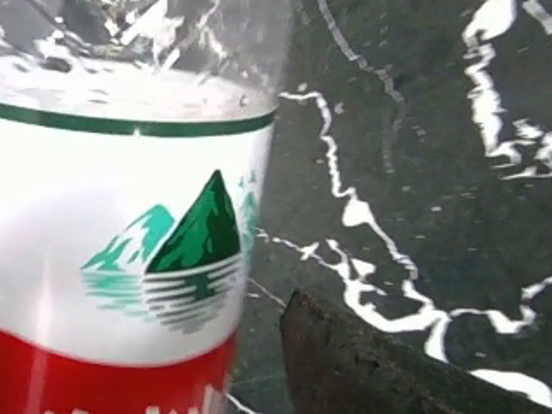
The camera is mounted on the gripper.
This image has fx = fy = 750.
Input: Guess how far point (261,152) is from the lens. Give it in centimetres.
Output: 13.4 cm
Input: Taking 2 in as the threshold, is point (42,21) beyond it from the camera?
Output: yes
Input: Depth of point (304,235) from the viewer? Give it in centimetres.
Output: 19.5 cm
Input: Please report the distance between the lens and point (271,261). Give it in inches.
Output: 7.7 in
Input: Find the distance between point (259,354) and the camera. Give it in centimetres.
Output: 20.3 cm
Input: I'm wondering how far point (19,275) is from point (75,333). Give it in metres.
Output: 0.013 m
